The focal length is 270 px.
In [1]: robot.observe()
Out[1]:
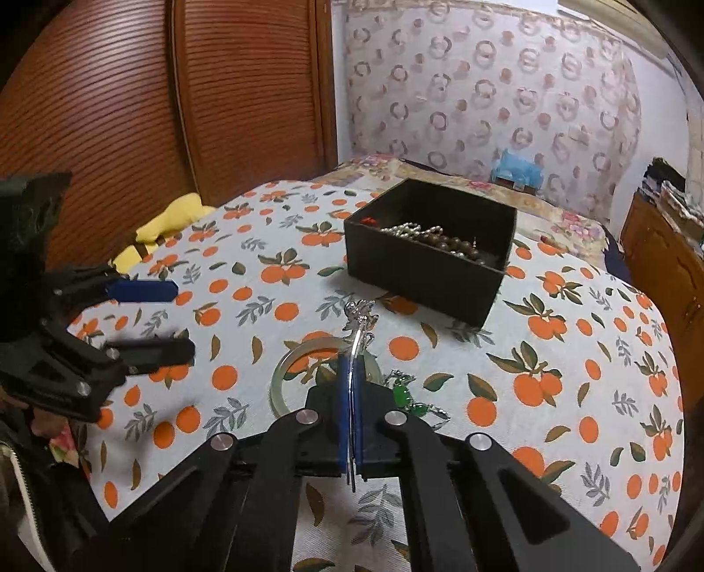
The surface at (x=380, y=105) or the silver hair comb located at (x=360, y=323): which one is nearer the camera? the silver hair comb located at (x=360, y=323)
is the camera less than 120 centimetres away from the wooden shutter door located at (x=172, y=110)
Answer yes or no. yes
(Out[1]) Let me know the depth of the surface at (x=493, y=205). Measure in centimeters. about 24 centimetres
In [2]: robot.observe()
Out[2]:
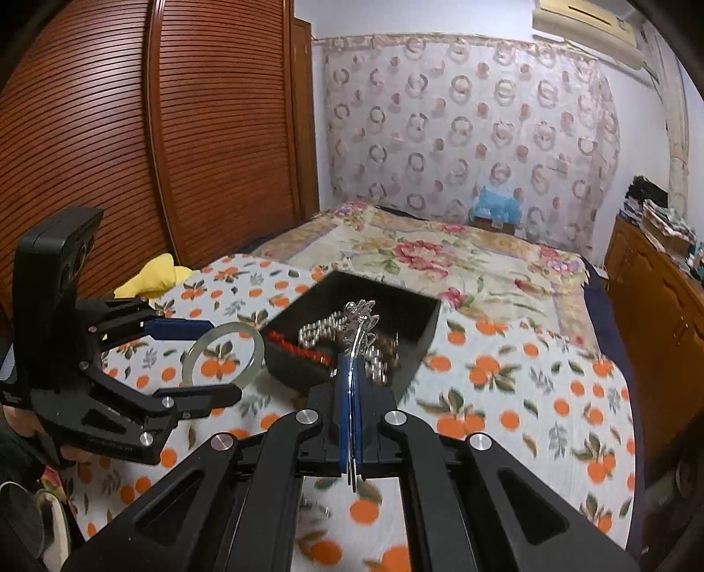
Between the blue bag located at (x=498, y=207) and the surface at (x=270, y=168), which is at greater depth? the blue bag located at (x=498, y=207)
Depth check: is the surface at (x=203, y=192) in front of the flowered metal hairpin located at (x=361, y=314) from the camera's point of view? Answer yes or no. no
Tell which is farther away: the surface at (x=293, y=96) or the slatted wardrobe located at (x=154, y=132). the surface at (x=293, y=96)
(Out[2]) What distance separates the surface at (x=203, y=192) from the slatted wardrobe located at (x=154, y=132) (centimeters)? about 32 centimetres
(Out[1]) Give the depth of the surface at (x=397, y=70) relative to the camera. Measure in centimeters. about 149 centimetres
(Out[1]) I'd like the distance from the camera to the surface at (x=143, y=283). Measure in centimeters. about 16 centimetres
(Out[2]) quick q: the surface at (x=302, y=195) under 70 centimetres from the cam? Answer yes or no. no
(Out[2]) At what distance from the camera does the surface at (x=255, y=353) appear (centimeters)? about 17 centimetres
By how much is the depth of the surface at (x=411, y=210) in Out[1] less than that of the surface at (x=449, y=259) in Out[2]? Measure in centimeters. 75 centimetres
